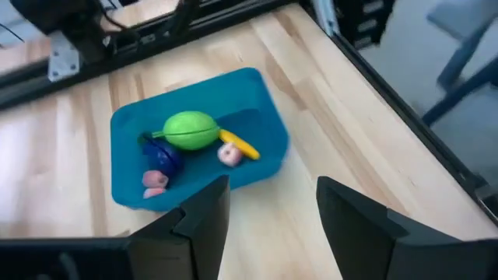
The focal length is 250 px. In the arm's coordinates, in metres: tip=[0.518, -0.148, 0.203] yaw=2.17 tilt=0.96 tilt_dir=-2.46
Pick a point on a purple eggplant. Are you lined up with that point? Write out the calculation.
Purple eggplant: at (162, 158)
Spot straight below the gripper: (283, 262)
Error right in the picture ≈ -0.141 m
Error up in the picture ≈ 0.117 m
Picture right, in the arm's axes = (cos(yaw), sin(yaw)) = (cos(2.17), sin(2.17)) = (-0.564, 0.826)
Picture up, in the arm's axes = (-sin(yaw), cos(yaw)) = (-0.826, -0.564)
Move = error right × picture right + error up × picture up = -0.141 × (-0.564, 0.826) + 0.117 × (-0.826, -0.564) = (-0.017, -0.182) m
New position = tip + move = (0.518, -0.148) + (-0.017, -0.182) = (0.501, -0.330) m
Length of the move = √((-0.017)² + (-0.182)²) = 0.183 m
Lined up (within 0.02 m)? 0.183 ≥ 0.02, so no
